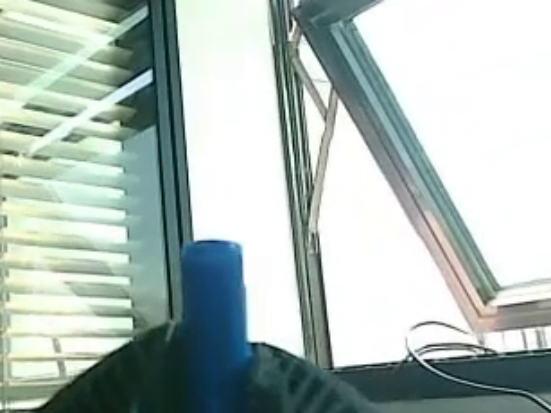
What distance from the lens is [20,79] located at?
752mm

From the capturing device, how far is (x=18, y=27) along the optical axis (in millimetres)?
761

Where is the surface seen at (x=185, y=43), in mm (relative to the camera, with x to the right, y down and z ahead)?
(-94, -170, 842)

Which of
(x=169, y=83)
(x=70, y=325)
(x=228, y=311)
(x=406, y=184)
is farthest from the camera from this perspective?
(x=406, y=184)

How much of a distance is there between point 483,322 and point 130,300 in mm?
456

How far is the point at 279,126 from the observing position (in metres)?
0.905

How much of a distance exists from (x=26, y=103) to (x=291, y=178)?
0.978 ft

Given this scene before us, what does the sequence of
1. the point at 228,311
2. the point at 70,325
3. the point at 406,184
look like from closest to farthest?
the point at 228,311 < the point at 70,325 < the point at 406,184

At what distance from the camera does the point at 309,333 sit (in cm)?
86.5

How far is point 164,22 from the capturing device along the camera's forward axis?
834 millimetres

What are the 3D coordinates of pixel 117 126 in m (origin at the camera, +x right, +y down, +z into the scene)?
(-0.159, -0.081, 0.811)

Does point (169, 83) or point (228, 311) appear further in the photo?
point (169, 83)

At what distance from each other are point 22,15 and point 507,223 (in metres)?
0.587

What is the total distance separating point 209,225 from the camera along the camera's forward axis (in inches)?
31.78

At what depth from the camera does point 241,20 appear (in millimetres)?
906

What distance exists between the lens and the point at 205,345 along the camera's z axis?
4.69 inches

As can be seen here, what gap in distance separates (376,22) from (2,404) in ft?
1.925

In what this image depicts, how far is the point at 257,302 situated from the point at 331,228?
145 mm

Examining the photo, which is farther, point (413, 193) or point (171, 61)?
point (413, 193)

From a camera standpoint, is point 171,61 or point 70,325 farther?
point 171,61

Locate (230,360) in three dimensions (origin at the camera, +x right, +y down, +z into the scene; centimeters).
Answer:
(-0.7, 2.3, 12.0)

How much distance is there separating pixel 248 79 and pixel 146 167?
0.545ft

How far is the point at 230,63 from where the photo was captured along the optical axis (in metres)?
0.878
